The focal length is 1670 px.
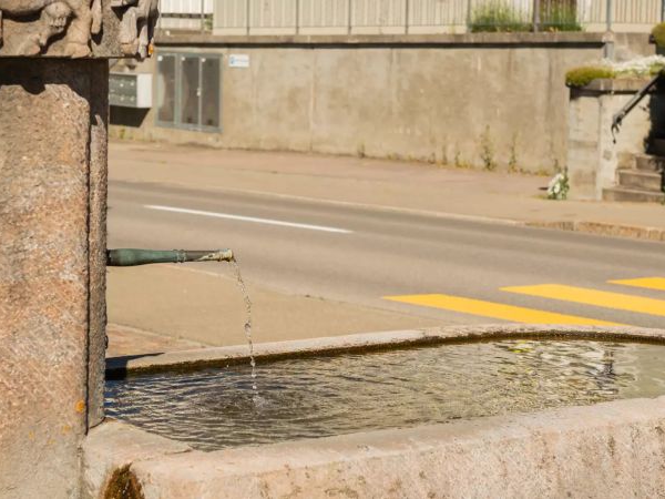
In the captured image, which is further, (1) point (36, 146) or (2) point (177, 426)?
(2) point (177, 426)

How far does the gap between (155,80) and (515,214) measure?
51.6 feet

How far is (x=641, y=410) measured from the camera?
510 centimetres

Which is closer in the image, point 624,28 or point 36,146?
point 36,146

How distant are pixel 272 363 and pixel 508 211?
1425 cm

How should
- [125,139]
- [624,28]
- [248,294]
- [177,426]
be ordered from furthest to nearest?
[125,139] → [624,28] → [248,294] → [177,426]

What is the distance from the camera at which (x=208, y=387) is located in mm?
6055

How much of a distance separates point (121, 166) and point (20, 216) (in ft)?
78.6

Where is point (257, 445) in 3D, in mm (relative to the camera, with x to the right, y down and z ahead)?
(-208, 543, 4629)

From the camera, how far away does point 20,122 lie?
4504 millimetres

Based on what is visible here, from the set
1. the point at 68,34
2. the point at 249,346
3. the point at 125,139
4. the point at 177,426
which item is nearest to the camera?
the point at 68,34

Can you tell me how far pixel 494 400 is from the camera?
5.95 m

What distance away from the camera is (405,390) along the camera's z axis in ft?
20.0

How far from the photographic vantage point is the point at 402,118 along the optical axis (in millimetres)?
28641

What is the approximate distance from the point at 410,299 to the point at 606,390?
20.1 ft

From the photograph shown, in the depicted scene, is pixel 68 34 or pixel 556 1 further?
pixel 556 1

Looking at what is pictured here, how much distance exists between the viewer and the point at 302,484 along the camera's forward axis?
14.3ft

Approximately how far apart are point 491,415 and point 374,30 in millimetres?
24669

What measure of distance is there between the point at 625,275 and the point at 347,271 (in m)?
2.36

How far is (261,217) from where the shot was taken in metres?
19.2

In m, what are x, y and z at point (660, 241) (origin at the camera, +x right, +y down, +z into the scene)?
(3.49, -0.09, 17.77)

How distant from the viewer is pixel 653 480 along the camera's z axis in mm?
5039

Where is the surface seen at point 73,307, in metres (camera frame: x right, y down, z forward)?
(-0.72, 0.16, 4.66)
